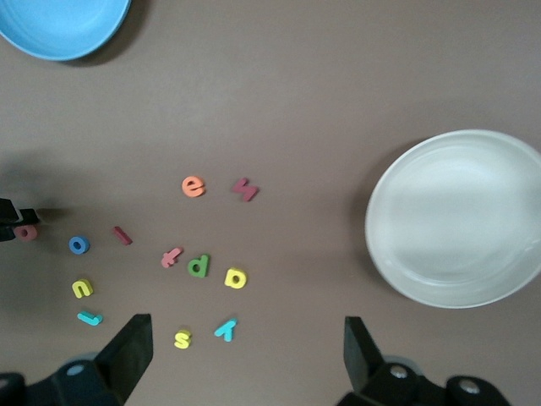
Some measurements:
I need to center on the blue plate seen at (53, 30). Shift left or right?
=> left
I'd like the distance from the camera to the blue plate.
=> 394 mm
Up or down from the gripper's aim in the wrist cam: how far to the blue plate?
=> 243 mm up
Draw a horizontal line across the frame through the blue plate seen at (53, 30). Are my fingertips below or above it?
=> below
